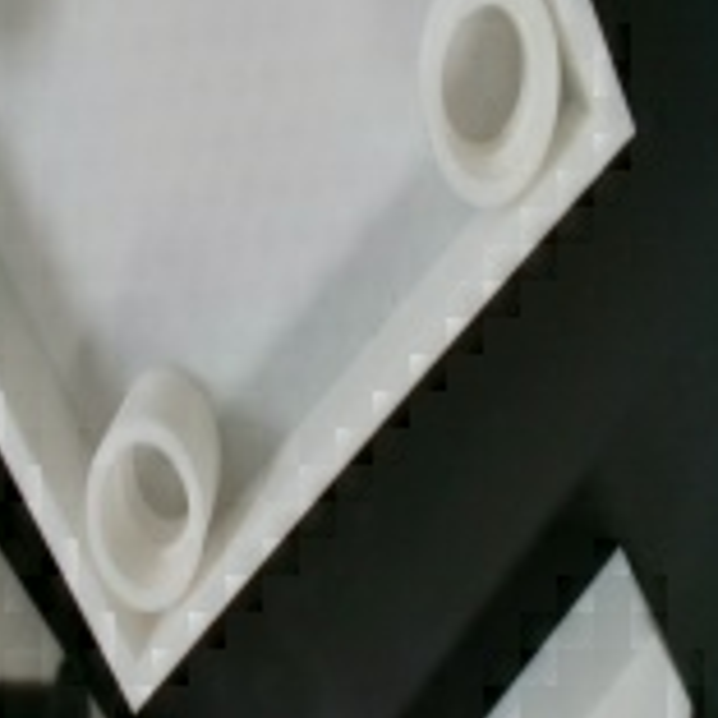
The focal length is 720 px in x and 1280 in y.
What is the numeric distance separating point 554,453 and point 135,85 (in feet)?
0.462

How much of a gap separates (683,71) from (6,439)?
0.198 m

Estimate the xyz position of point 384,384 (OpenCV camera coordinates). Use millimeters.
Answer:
(7, 4, 195)

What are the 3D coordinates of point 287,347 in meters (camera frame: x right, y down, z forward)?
(-0.022, -0.002, 0.221)

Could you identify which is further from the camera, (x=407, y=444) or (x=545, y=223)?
(x=407, y=444)

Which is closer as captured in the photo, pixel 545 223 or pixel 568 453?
pixel 545 223

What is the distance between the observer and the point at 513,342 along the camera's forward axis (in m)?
0.222

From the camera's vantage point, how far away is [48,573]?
0.237 meters

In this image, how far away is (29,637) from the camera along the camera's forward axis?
23.4 cm

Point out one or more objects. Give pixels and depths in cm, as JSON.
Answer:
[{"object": "round raised corner sockets", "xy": [499, 80], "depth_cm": 20.3}]

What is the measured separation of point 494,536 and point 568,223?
0.060 m

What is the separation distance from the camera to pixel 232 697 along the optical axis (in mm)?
243

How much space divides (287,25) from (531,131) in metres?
0.070

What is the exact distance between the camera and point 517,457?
22.9 cm

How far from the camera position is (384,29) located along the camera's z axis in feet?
0.669

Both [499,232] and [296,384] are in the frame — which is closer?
[499,232]

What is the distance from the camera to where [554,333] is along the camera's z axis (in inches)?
8.74

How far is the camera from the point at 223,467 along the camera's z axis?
228 millimetres
